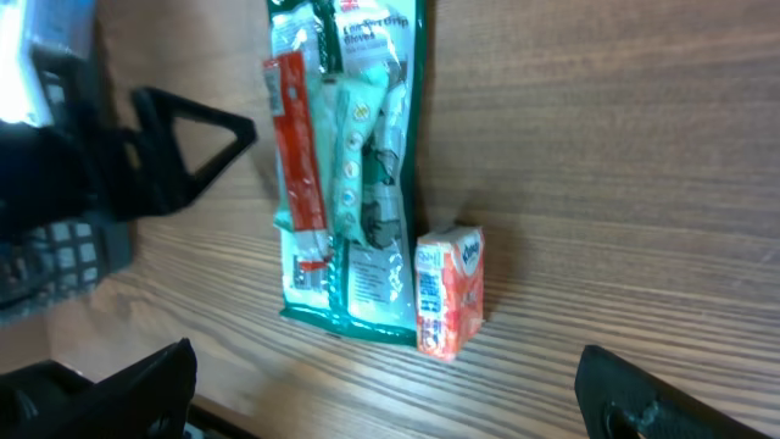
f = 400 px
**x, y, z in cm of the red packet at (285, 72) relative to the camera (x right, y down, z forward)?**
(-6.7, -9.8, 26.5)

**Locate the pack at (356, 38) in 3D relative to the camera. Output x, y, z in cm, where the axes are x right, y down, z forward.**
(-2.0, -12.4, 27.0)

